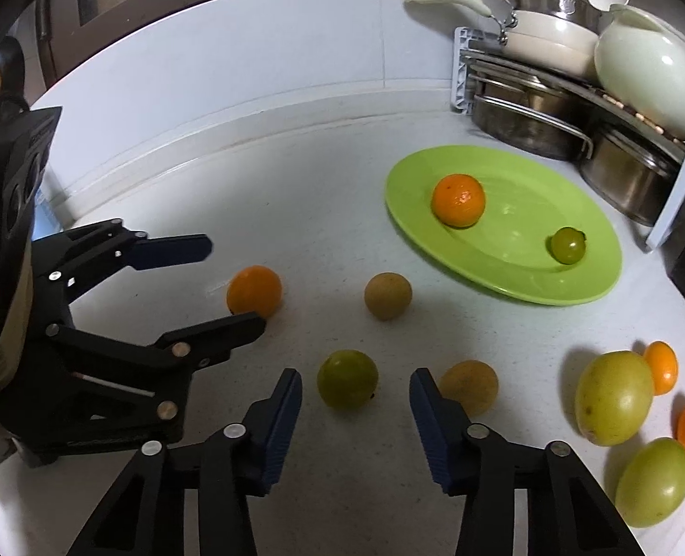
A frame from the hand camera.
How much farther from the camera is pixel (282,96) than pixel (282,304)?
19.3 cm.
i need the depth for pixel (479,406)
11.0 cm.
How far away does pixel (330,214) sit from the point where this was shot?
24.2 cm.
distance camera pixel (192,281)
20.5 cm.
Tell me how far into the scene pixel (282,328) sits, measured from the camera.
17.0 cm.
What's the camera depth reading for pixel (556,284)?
15.4 cm.
